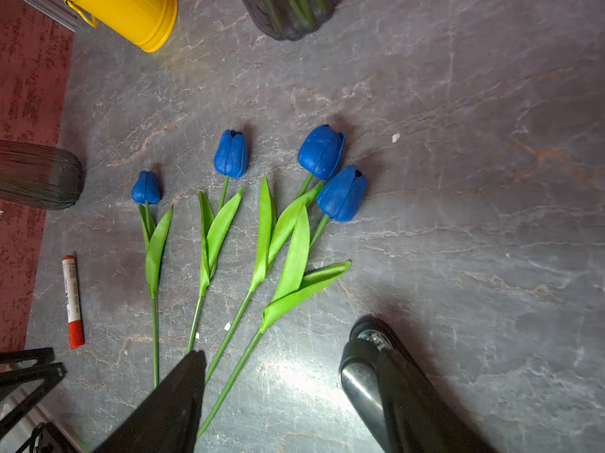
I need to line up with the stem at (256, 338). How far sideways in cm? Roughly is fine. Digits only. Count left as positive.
+3
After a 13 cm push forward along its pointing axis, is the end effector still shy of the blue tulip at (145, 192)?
yes
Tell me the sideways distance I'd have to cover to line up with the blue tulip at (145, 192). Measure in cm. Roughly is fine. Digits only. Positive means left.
+18
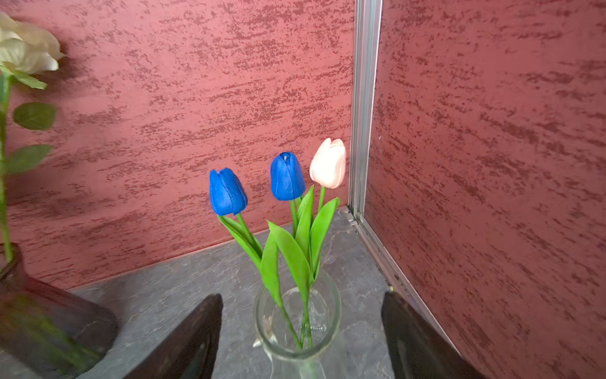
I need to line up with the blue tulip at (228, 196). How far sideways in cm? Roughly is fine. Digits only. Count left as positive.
+7
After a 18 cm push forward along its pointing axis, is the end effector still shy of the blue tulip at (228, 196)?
no
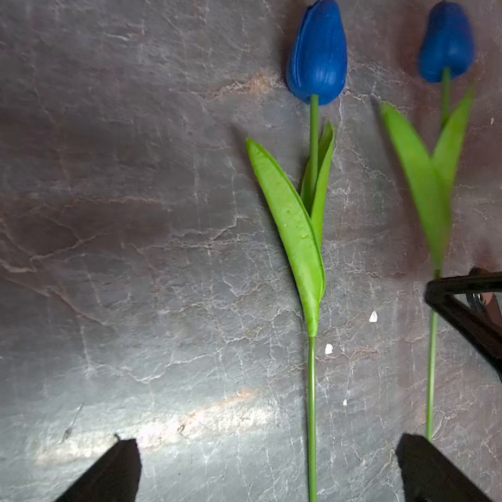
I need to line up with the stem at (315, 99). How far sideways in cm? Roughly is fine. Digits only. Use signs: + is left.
-3
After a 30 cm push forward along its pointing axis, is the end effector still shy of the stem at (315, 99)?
no
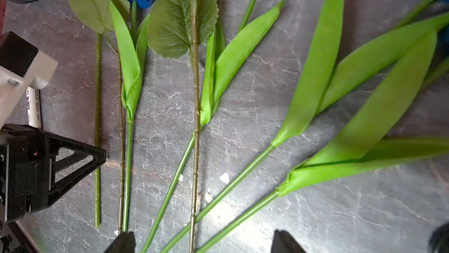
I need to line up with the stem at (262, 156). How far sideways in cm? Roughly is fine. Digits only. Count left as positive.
-5
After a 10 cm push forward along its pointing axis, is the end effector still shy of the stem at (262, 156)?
no
